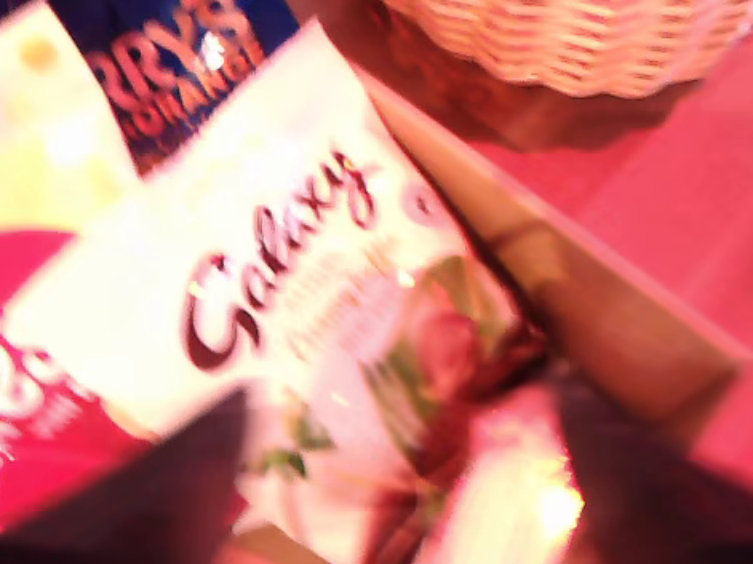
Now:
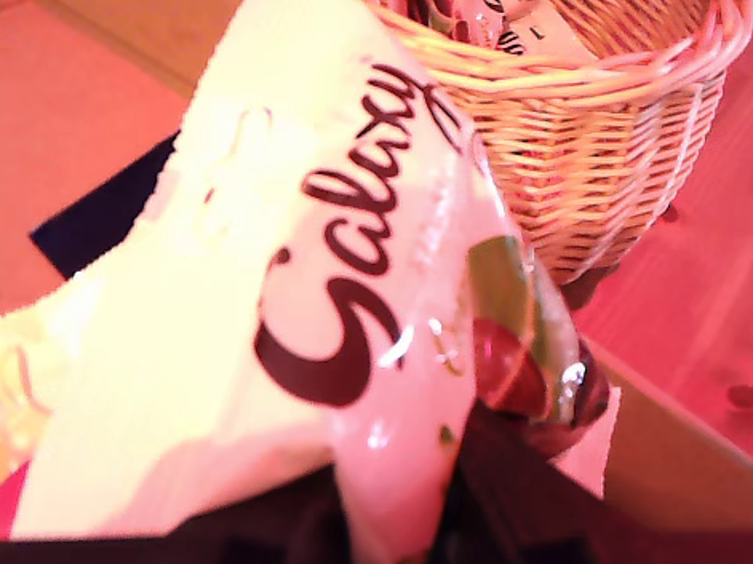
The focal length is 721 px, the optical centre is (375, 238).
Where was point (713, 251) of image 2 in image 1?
out of view
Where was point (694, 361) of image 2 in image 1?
out of view
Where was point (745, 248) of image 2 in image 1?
out of view
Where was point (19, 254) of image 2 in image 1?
hidden
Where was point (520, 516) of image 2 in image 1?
on the gripper
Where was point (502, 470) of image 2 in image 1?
on the gripper
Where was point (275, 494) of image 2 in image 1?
on the gripper
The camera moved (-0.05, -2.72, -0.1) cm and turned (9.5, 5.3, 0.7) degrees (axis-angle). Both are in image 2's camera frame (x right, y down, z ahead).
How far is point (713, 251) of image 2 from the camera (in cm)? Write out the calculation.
Match in image 1: out of view, so can't triangulate
Estimated depth ~ 35.4 cm
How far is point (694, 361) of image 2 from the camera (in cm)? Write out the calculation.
Match in image 1: out of view, so can't triangulate
Estimated depth ~ 31.2 cm
